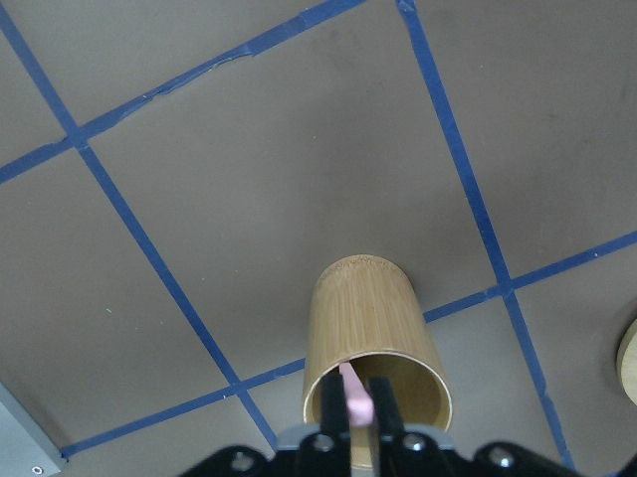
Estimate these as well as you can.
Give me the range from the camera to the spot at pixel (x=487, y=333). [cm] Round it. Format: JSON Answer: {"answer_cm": 37}
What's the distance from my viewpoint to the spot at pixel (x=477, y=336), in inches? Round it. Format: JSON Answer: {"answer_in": 15}
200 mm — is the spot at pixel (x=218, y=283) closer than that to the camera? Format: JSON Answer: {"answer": false}
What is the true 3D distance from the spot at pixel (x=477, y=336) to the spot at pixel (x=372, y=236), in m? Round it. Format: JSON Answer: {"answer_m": 0.12}
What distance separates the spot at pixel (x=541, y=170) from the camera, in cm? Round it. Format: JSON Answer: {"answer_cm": 32}
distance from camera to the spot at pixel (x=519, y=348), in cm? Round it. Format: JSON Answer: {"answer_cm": 38}
